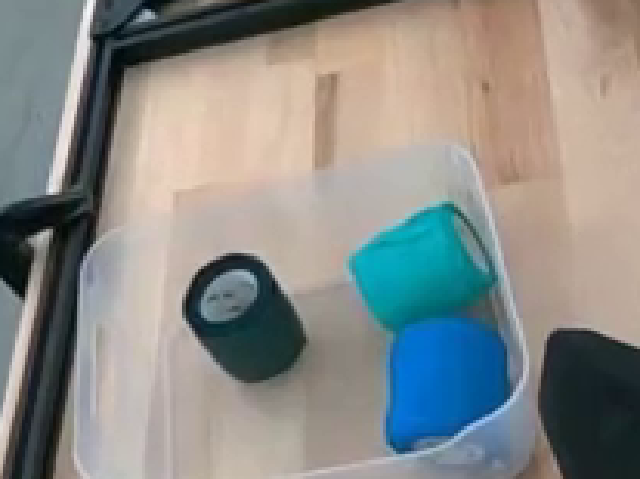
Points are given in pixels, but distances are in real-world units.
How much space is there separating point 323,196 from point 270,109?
9.3cm

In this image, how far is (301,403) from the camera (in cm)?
49.7

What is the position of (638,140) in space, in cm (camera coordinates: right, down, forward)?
(15.3, -5.0, 53.2)

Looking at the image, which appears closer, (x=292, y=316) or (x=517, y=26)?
(x=292, y=316)

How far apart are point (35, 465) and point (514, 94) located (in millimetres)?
325

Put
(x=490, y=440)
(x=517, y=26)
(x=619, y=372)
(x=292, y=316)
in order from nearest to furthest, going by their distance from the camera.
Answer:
(x=619, y=372) < (x=490, y=440) < (x=292, y=316) < (x=517, y=26)

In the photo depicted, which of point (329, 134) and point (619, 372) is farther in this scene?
point (329, 134)

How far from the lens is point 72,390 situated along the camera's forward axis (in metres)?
0.547

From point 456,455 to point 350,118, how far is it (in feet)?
0.766

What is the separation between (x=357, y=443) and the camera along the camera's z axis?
1.566ft

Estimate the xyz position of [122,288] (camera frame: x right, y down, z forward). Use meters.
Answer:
(-0.114, 0.028, 0.566)

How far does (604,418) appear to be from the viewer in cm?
10.3

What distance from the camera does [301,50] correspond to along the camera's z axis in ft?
2.090

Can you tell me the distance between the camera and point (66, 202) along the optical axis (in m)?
0.600

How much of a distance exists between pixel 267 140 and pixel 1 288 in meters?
1.287

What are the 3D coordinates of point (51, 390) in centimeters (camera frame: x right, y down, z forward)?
(-14.9, 8.4, 54.2)

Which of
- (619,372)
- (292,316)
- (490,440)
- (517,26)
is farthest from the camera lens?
(517,26)

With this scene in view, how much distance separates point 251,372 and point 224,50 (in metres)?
0.249

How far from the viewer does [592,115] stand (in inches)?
21.56

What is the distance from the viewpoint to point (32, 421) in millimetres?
532

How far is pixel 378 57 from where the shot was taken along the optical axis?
61.3 centimetres

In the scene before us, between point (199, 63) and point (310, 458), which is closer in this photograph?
point (310, 458)

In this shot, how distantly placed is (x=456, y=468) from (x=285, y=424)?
3.55 inches
